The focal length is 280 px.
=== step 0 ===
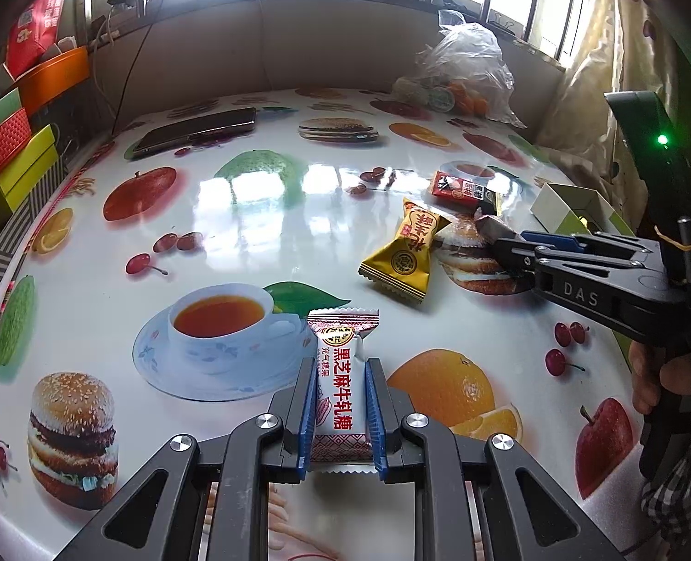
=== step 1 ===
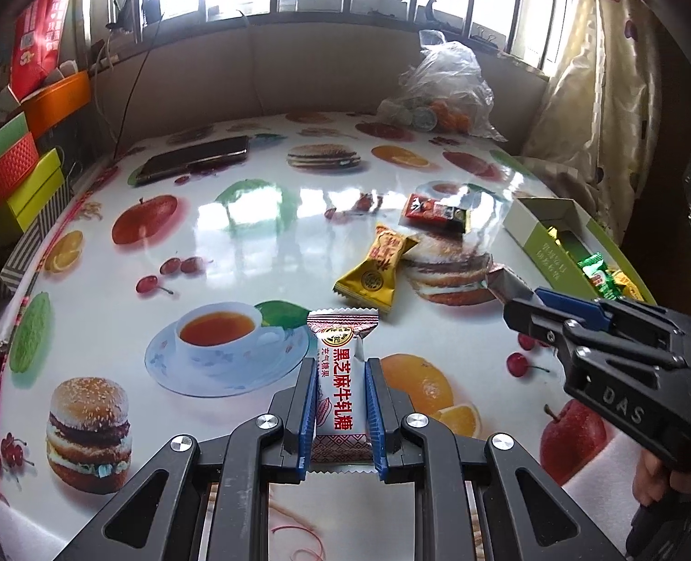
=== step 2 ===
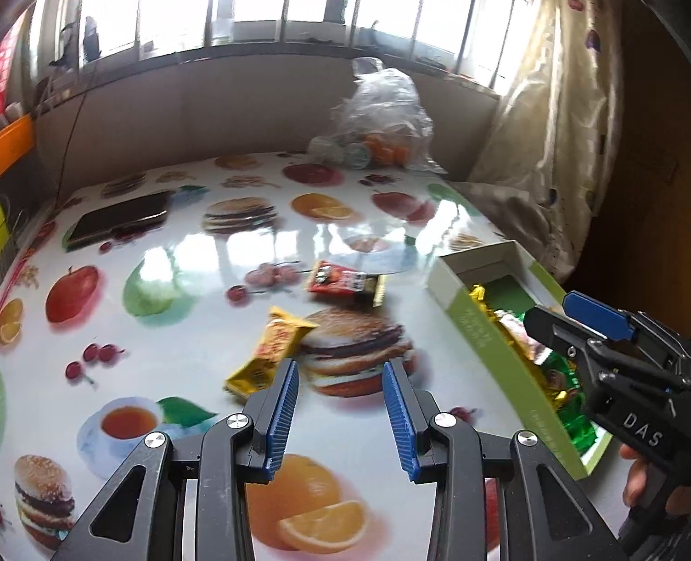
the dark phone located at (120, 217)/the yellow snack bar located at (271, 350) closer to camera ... The yellow snack bar
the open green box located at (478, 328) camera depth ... 219 millimetres
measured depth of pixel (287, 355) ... 185 millimetres
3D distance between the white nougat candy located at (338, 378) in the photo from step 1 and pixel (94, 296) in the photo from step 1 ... 223 millimetres
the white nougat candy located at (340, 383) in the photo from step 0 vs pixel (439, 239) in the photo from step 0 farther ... Pixel (439, 239) in the photo from step 0
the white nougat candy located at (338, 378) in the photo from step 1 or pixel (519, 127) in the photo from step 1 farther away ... Pixel (519, 127) in the photo from step 1
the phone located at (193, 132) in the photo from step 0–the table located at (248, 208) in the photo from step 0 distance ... 184 millimetres
